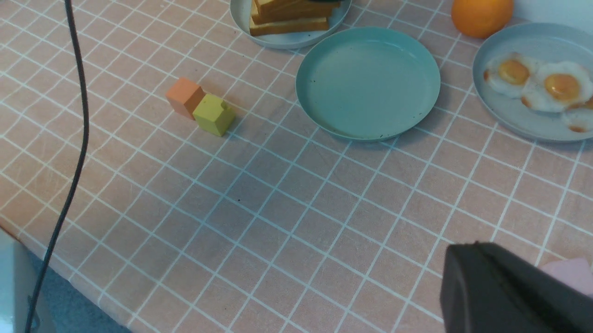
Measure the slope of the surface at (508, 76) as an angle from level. 6°.
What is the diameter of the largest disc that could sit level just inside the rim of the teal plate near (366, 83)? 17 cm.
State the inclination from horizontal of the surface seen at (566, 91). 8°.
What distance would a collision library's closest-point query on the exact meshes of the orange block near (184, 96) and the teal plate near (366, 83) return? 12 cm.
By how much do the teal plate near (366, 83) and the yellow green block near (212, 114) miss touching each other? 9 cm.
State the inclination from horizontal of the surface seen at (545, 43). 7°.
